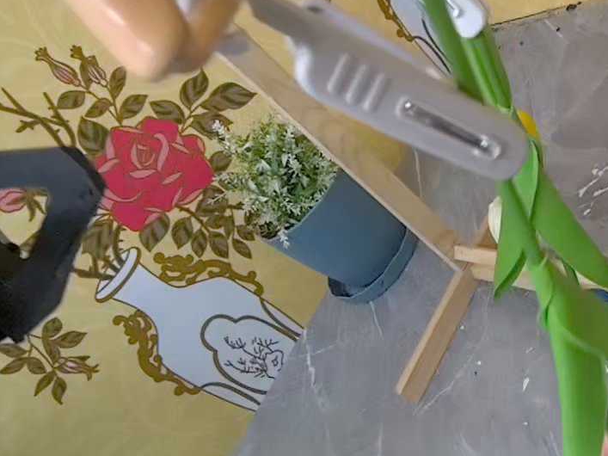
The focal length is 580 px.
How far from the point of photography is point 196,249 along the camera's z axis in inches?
30.86

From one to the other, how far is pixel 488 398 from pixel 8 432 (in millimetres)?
518

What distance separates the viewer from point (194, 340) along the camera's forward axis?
791mm

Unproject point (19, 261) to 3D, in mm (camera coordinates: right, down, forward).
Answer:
(-84, 11, 224)

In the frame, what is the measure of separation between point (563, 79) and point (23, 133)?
1.861 feet

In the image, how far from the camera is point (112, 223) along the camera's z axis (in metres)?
0.746

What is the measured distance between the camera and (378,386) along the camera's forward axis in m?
0.585

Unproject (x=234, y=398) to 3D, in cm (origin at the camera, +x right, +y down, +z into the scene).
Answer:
(-8.0, 20.9, 81.6)

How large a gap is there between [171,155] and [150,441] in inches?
12.59

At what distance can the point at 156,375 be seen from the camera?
0.778 metres

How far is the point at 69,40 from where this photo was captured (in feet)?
2.359

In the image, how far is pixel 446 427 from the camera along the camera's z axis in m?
0.482

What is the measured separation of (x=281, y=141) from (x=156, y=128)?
0.554 feet

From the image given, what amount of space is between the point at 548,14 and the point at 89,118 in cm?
57.0

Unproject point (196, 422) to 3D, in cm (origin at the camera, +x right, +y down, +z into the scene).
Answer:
(-12.2, 22.9, 79.9)

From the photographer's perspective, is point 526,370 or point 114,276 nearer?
point 526,370

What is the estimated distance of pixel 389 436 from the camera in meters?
0.535

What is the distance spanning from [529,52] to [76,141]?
1.724ft

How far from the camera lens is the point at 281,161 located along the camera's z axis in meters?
0.653
